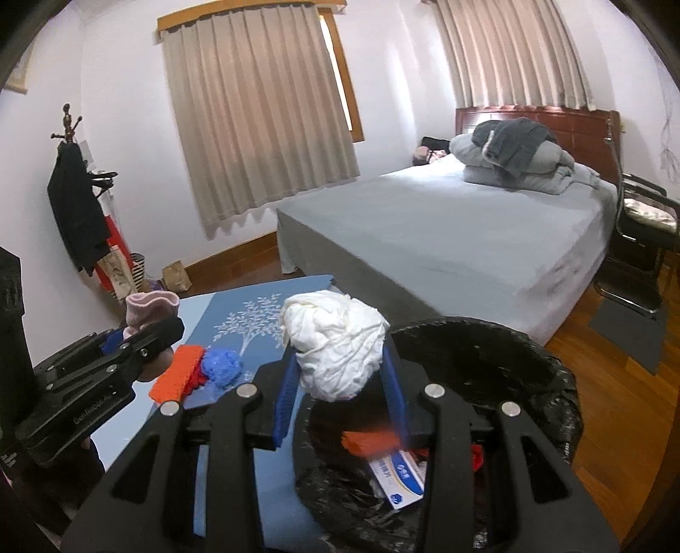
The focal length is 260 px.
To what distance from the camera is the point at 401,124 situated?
2478 millimetres

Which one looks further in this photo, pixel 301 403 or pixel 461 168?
pixel 461 168

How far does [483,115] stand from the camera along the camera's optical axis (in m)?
1.851

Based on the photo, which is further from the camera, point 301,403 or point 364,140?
point 364,140

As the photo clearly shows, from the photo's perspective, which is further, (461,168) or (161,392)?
(461,168)

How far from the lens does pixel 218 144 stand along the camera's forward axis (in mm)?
1750

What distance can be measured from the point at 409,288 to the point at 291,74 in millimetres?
2225

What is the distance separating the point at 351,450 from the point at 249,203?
84.43 inches

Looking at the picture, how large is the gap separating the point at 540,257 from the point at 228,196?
2142mm

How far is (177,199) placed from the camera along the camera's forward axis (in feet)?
5.929

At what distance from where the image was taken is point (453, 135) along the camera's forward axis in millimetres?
2332

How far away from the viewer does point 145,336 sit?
12.2 centimetres

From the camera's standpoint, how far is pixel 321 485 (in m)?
0.191

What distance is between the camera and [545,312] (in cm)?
55.9

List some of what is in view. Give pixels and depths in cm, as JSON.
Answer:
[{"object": "crumpled white wad", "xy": [336, 345], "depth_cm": 10.7}, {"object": "white-and-blue small box", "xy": [398, 477], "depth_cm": 27.8}, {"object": "black-lined trash bin", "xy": [553, 374], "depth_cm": 21.7}]

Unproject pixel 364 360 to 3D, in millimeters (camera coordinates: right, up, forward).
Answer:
(10, -35, 108)

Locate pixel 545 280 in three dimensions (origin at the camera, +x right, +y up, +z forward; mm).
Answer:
(535, -5, 529)

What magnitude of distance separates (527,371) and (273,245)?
2.289 meters
